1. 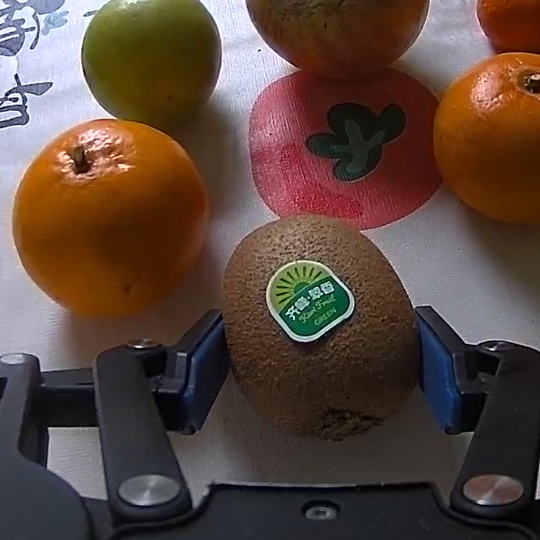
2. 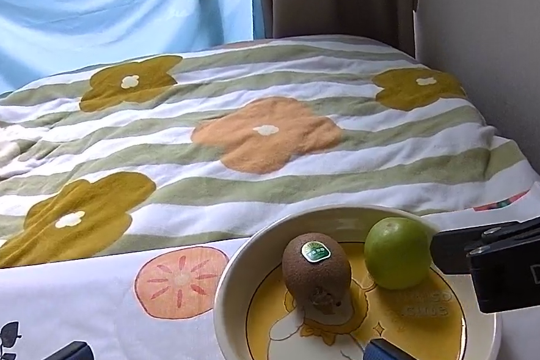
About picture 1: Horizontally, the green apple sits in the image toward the left.
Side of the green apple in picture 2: right.
